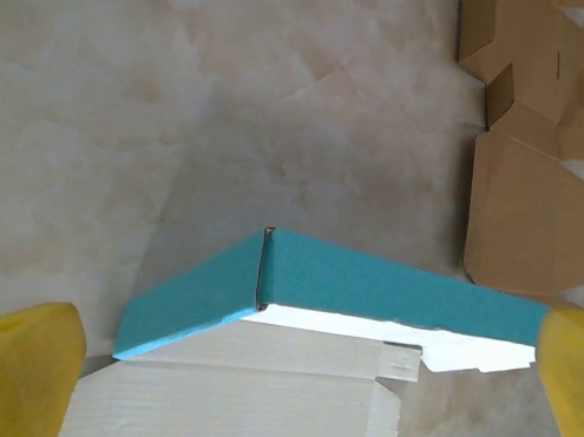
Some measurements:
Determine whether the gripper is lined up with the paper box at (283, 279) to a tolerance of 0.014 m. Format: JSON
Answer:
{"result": false}
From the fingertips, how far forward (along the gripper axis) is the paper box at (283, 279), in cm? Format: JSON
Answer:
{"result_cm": 5.1}
